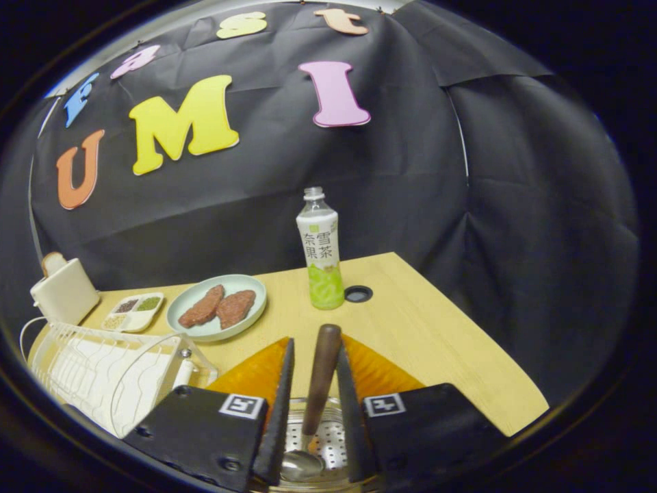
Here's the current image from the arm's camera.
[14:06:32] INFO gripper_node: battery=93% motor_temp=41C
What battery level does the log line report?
The log line reports a battery level of 93%.

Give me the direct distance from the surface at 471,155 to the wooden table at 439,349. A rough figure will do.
Approx. 692 mm

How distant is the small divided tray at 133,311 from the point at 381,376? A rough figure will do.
Approx. 528 mm

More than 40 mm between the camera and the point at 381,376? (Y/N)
Y

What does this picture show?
It shows a gripper with a spoon over a wooden table set with food, a bottle and kitchen items, with colorful letters on a black backdrop behind.

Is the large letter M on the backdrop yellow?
Yes, it's yellow.

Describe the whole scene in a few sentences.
A light wooden table stands in front of a black cloth backdrop decorated with large colorful letters. On the table are a drink bottle, a plate holding two brown pieces that look like meat, a small divided dish, a toaster and a wire rack. In the foreground, a gripper with orange and black fingers is around the handle of a spoon.

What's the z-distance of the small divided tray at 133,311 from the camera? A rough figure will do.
Approx. 322 mm

